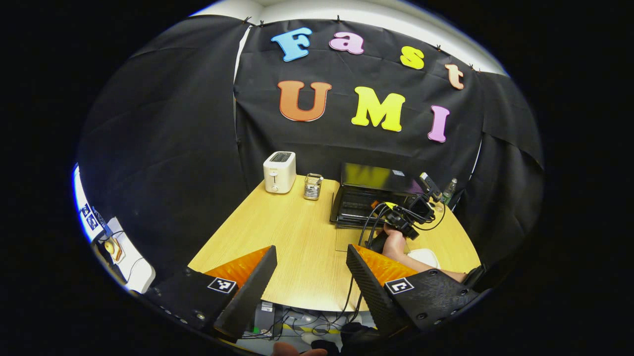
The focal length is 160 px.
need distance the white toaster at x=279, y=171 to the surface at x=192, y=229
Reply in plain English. distance from the white toaster at x=279, y=171 to the surface at x=192, y=229 is roughly 0.637 m
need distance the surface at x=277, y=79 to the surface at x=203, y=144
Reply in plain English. distance from the surface at x=277, y=79 to the surface at x=203, y=144 is roughly 0.574 m
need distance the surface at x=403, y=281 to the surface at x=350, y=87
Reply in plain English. distance from the surface at x=403, y=281 to the surface at x=350, y=87 is roughly 0.960 m
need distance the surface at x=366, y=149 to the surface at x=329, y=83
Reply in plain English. distance from the surface at x=366, y=149 to the surface at x=329, y=83 is roughly 0.492 m
